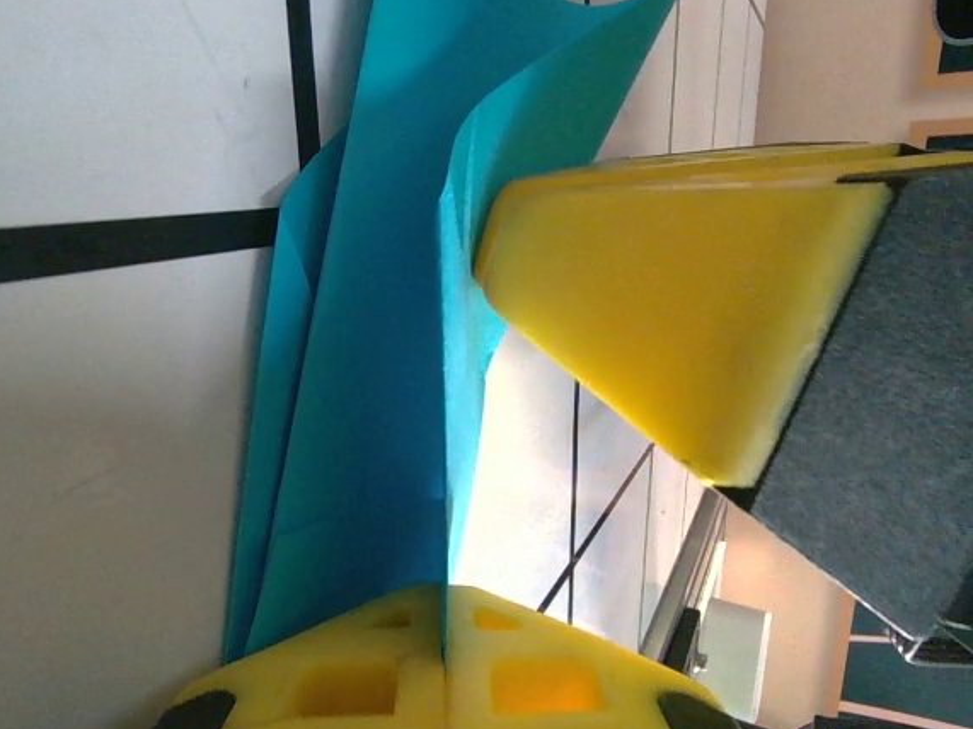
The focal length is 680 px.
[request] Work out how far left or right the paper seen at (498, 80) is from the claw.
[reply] right 8 mm
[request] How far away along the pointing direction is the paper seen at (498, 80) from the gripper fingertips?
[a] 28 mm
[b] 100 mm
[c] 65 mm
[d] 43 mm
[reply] a
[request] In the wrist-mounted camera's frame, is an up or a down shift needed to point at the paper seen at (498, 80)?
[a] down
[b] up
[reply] b
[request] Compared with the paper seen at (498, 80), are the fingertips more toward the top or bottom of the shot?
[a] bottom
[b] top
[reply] a
